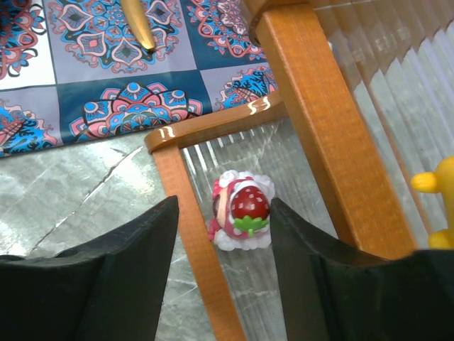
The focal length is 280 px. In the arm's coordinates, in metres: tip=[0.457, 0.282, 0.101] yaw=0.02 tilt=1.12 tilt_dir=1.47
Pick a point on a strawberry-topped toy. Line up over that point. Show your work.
Strawberry-topped toy: at (243, 195)
Spot straight below the gripper: (216, 206)
Gap right in the picture ≈ 0.010 m
Gap up in the picture ≈ 0.004 m
Picture right, in the arm's axes = (cos(yaw), sin(yaw)) = (cos(0.02), sin(0.02)) = (1.000, 0.020)
Picture up, in the arm's axes = (-sin(yaw), cos(yaw)) = (-0.020, 1.000)
Move = gap right · picture right + gap up · picture up = 0.010 · (1.000, 0.020) + 0.004 · (-0.020, 1.000) = (0.010, 0.004) m
New position = tip + move = (0.457, 0.282) + (0.010, 0.004) = (0.467, 0.286) m
Distance to move = √(0.010² + 0.004²) = 0.011 m
Lined up before moving (within 0.02 m)? 0.011 < 0.02, so yes
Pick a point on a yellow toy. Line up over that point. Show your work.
Yellow toy: at (438, 181)
Spot straight below the gripper: (216, 206)
Gap right in the picture ≈ 0.059 m
Gap up in the picture ≈ 0.001 m
Picture right, in the arm's axes = (cos(yaw), sin(yaw)) = (cos(0.02), sin(0.02)) = (1.000, 0.020)
Picture up, in the arm's axes = (-sin(yaw), cos(yaw)) = (-0.020, 1.000)
Move = gap right · picture right + gap up · picture up = 0.059 · (1.000, 0.020) + 0.001 · (-0.020, 1.000) = (0.059, 0.002) m
New position = tip + move = (0.457, 0.282) + (0.059, 0.002) = (0.516, 0.284) m
Distance to move = √(0.059² + 0.002²) = 0.059 m
Lined up before moving (within 0.02 m)? 0.059 ≥ 0.02, so no
